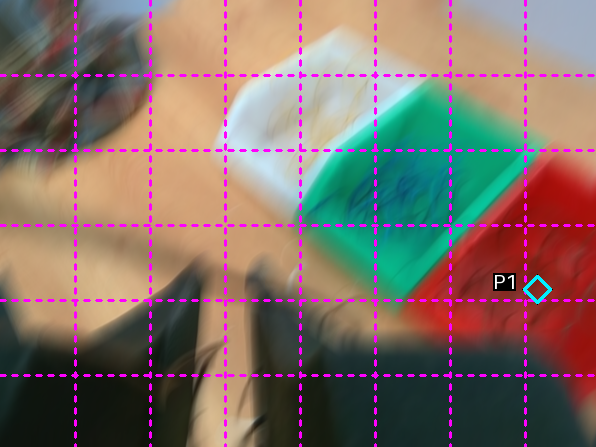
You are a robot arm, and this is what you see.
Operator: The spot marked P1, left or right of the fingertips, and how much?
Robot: Close to 27 cm to the right.
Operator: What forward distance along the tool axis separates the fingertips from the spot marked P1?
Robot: The spot marked P1 is 10 cm ahead.
